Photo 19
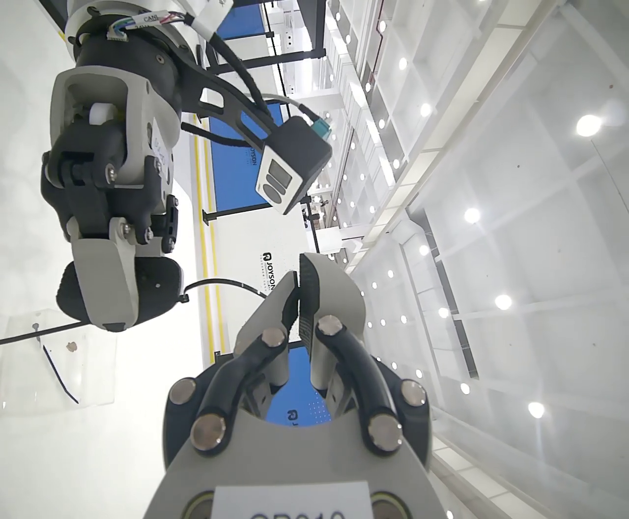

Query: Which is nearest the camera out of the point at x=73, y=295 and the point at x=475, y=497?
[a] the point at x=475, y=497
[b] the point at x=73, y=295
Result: [b] the point at x=73, y=295
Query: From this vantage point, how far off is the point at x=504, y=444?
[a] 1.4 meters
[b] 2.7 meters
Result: [b] 2.7 meters
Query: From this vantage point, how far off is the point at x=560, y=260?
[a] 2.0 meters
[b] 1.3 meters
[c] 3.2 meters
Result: [a] 2.0 meters
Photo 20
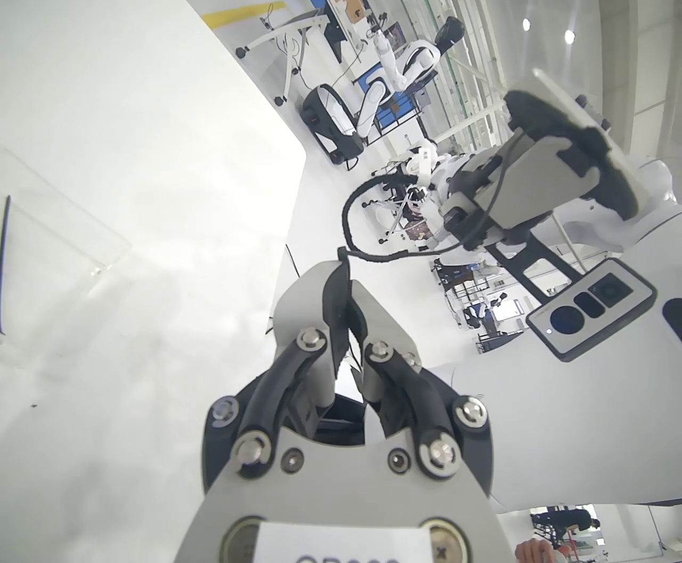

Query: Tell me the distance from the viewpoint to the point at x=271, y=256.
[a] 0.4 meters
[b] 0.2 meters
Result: [a] 0.4 meters
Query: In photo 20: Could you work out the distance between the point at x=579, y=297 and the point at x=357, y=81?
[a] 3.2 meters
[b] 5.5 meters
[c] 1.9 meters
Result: [b] 5.5 meters
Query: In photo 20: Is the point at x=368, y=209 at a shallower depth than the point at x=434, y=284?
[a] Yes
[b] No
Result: [a] Yes
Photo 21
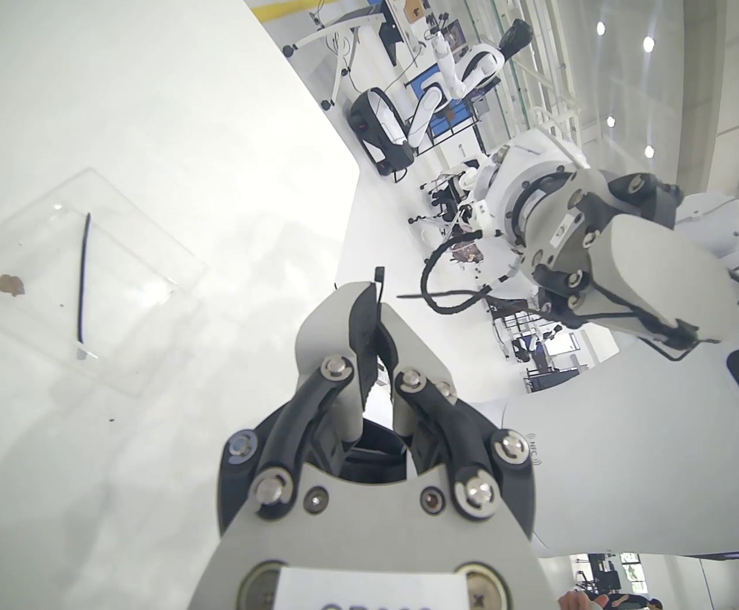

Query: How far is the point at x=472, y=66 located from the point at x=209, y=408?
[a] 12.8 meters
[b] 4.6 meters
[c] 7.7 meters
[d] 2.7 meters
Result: [d] 2.7 meters
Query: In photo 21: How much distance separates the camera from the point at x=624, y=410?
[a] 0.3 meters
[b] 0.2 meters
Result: [a] 0.3 meters
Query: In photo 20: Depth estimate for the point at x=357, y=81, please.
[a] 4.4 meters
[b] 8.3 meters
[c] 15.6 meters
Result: [a] 4.4 meters
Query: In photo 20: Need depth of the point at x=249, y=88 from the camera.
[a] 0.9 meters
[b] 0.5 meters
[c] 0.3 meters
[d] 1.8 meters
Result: [b] 0.5 meters
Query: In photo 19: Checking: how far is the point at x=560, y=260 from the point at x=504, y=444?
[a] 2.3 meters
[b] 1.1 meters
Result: [a] 2.3 meters
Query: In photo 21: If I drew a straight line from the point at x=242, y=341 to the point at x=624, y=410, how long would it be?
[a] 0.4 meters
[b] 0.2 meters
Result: [a] 0.4 meters
